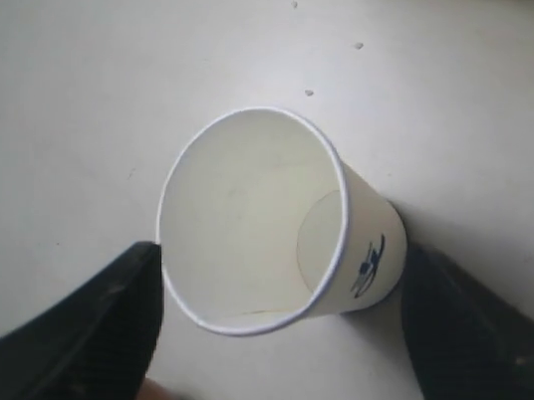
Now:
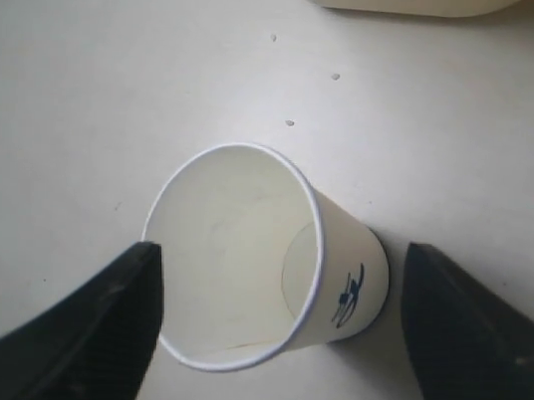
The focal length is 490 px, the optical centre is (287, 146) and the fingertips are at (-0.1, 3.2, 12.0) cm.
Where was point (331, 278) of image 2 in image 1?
[353, 248]
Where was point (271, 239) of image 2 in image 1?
[289, 209]
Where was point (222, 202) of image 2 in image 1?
[241, 168]
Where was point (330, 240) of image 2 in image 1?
[354, 212]
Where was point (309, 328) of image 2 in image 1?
[326, 300]
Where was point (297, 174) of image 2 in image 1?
[323, 140]
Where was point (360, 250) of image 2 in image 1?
[379, 222]
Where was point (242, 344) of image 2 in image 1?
[257, 311]
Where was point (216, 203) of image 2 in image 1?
[235, 169]
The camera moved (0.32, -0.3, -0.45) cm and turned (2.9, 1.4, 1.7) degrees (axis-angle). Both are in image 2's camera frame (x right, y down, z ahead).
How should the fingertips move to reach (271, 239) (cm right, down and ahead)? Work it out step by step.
In image 1: (289, 209)
Lens distortion: small
Corrected for the turn = (289, 209) rotated by (-2.9, -1.4, -1.7) degrees = (279, 234)
Shift in x = 279 - 271 = 8 px, too small to triangulate
Depth ≈ 23.4 cm
Right of the camera = (x - centre x) * depth / focal length = (271 - 287) * 23.4 / 490 = -0.8 cm
Down from the camera = (y - centre y) * depth / focal length = (239 - 146) * 23.4 / 490 = 4.4 cm
From the fingertips = (right, down, depth) - fingertips = (-0.8, 4.4, 23.4) - (-0.1, 3.2, 12.0) = (-0.7, 1.2, 11.4) cm
Between the fingers? no
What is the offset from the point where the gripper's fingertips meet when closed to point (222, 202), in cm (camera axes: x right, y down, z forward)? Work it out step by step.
In image 1: (241, 168)
Lens distortion: small
Corrected for the turn = (241, 168) rotated by (-2.9, -1.4, -1.7) degrees = (230, 195)
Shift in x = 230 - 222 = 8 px, too small to triangulate
Depth ≈ 20.0 cm
Right of the camera = (x - centre x) * depth / focal length = (222 - 287) * 20.0 / 490 = -2.7 cm
Down from the camera = (y - centre y) * depth / focal length = (202 - 146) * 20.0 / 490 = 2.3 cm
From the fingertips = (right, down, depth) - fingertips = (-2.7, 2.3, 20.0) - (-0.1, 3.2, 12.0) = (-2.6, -0.9, 8.0) cm
Between the fingers? no
